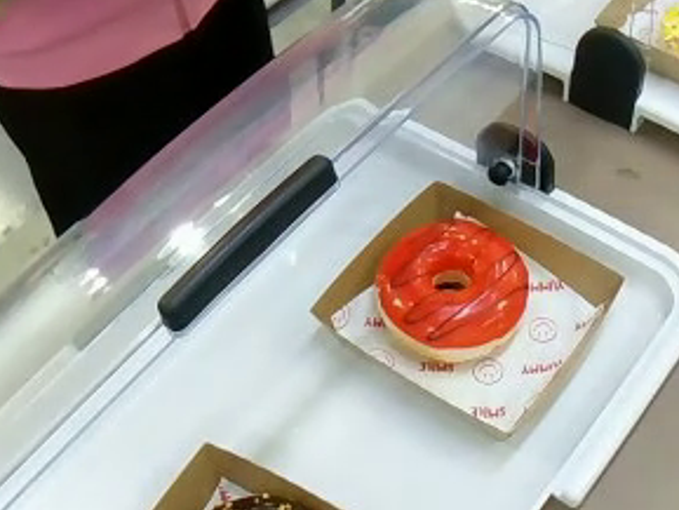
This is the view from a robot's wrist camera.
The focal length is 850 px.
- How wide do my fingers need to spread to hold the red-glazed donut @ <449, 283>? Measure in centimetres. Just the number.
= 8.9
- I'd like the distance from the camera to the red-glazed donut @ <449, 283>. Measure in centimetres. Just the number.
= 51.2
